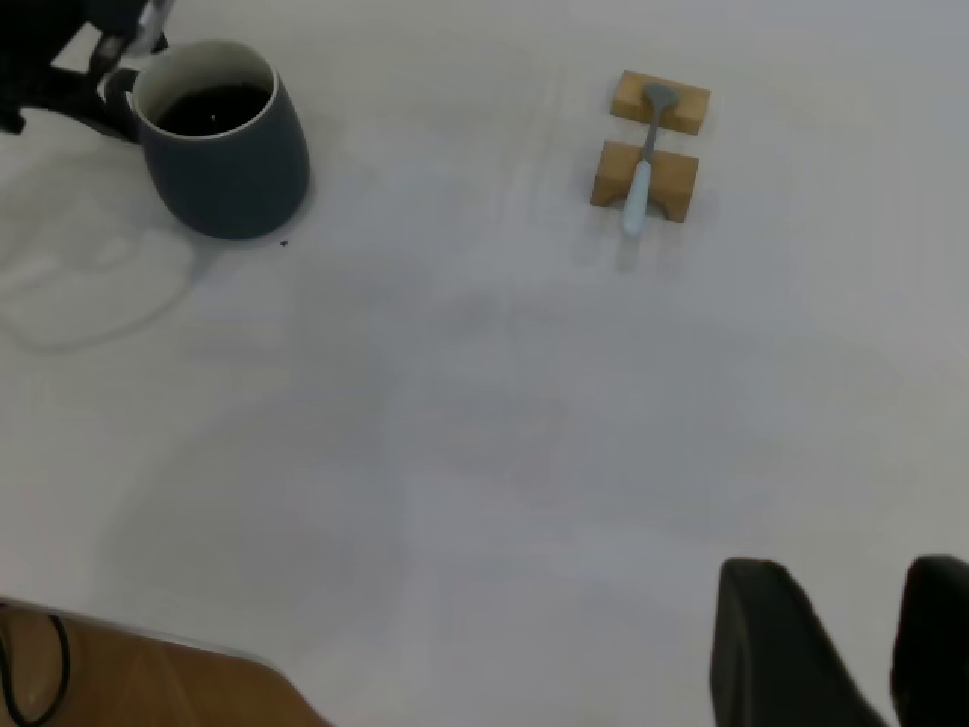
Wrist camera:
Q: A cursor meant for the pale blue handle was placed on the cup by mistake. Which direction, as seen in this photo, corrects it: left or right?
A: right
Q: Scanning the image like a line of Arabic text, which would you come to first, the cup or the pale blue handle?
A: the pale blue handle
